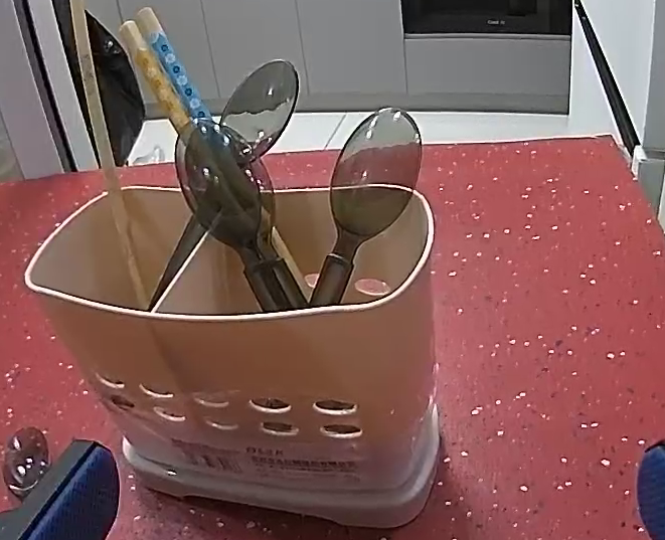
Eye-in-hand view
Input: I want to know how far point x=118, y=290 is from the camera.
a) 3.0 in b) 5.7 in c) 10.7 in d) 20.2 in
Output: c)
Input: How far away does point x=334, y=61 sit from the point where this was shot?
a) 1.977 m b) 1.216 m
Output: a)
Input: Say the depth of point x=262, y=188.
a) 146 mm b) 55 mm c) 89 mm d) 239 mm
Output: d)
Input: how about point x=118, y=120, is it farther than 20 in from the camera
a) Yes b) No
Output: a)
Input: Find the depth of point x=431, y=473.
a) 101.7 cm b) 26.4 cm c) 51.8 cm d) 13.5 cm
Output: b)
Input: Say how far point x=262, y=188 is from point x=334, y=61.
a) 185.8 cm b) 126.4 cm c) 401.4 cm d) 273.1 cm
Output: a)
